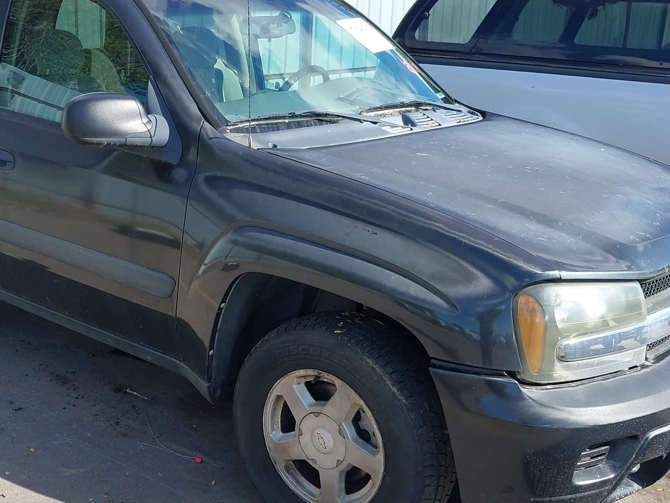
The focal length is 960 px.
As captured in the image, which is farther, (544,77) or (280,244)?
(544,77)

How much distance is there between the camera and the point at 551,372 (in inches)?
111

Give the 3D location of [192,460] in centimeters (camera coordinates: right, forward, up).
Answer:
(-57, 381, -84)

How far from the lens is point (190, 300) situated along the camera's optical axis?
3414 mm

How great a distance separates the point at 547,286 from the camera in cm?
278

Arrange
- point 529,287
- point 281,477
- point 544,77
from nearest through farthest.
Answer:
1. point 529,287
2. point 281,477
3. point 544,77

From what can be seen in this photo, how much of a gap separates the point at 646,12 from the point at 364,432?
13.8 feet

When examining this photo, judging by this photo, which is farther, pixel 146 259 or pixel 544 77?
pixel 544 77

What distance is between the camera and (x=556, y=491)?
113 inches

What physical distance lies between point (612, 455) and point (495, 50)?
420 cm

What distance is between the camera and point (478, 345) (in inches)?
110

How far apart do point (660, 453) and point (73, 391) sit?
261 cm

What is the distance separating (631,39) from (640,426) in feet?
13.0

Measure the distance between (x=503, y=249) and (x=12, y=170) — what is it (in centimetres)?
215

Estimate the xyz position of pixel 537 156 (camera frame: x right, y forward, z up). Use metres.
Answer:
(0.77, 3.74, 0.36)

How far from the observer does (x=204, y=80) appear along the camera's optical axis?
11.7 ft

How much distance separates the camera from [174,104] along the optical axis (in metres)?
3.47

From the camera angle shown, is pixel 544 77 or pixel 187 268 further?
pixel 544 77

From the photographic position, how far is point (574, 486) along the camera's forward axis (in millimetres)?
2881

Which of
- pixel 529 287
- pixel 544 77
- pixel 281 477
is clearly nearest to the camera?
pixel 529 287

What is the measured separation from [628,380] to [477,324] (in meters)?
0.55

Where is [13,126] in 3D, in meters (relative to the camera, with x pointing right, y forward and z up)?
(-1.34, 3.93, 0.52)

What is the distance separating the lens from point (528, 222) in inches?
119
